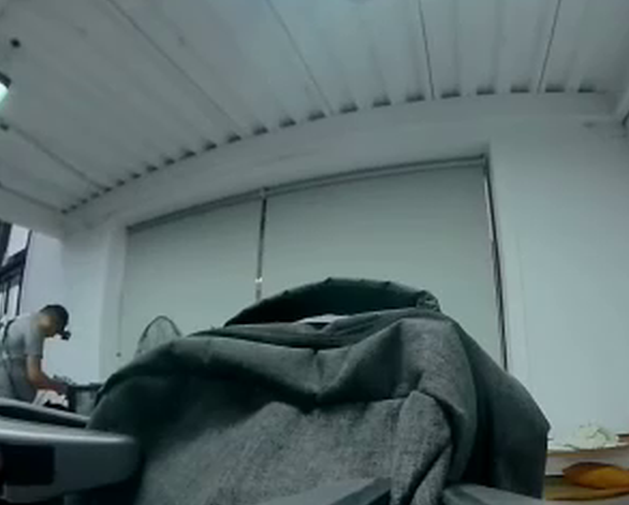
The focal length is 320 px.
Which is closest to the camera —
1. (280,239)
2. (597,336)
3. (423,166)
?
(597,336)

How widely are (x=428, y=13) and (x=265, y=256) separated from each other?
228.5 centimetres

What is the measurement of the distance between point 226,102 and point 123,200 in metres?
1.909

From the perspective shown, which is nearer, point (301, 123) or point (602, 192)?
point (602, 192)

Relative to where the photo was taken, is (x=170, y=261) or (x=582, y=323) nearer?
(x=582, y=323)

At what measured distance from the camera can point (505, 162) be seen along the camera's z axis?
2.255m

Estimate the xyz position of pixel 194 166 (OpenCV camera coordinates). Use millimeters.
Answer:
(-1228, -877, 3422)

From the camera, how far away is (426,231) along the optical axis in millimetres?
2538

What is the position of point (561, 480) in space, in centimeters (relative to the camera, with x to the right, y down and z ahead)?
(140.9, 133.9, 124.8)

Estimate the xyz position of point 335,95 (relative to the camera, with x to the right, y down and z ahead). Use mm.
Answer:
(129, -1285, 2651)

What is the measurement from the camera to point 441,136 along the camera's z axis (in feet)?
8.226

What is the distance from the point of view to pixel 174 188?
345.1 centimetres

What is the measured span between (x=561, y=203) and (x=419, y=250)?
116.4 centimetres

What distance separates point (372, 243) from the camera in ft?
8.820

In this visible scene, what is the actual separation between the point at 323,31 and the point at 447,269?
1.917 metres

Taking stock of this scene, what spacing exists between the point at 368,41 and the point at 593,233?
209.5cm

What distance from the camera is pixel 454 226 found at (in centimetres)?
245.6

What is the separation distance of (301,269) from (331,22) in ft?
6.136

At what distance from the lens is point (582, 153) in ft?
6.627

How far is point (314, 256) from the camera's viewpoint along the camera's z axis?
287.1 cm

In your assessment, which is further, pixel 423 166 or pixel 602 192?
pixel 423 166

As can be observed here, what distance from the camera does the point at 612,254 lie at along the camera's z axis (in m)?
1.692

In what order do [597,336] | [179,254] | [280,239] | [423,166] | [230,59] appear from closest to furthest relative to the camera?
1. [597,336]
2. [230,59]
3. [423,166]
4. [280,239]
5. [179,254]
